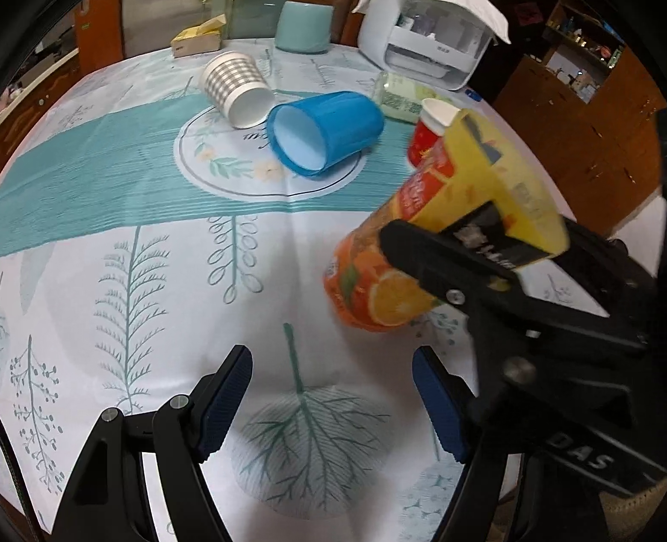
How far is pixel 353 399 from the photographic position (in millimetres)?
145

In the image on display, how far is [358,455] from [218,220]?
0.608 ft

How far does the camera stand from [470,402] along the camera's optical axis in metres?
0.071

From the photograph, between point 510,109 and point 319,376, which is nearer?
point 319,376

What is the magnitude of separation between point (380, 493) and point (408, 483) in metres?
0.020

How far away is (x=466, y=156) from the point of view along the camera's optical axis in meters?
0.064

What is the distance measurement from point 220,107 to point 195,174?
0.082m

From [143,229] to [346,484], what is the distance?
0.226 metres

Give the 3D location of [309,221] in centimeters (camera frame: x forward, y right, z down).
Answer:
(19.8, -1.8, -3.7)

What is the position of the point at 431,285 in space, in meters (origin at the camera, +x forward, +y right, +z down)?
(0.078, 0.030, 0.004)

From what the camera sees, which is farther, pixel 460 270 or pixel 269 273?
pixel 269 273

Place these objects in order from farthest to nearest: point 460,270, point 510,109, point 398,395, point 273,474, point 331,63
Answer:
point 510,109
point 331,63
point 398,395
point 273,474
point 460,270

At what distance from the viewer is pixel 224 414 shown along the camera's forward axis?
77 millimetres

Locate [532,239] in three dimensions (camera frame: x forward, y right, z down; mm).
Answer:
(61, 59, -10)

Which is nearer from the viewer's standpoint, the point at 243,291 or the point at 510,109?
the point at 243,291

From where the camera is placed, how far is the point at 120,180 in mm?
176

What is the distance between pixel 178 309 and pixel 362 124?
0.207 m

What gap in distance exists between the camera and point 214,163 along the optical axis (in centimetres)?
20.6

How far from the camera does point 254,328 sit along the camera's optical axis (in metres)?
0.151

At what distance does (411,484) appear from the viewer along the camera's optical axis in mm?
124

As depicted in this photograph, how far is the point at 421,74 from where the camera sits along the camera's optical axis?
44.5cm

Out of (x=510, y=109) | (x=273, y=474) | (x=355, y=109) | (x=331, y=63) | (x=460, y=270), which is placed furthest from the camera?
(x=510, y=109)

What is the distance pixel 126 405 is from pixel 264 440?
0.090 metres
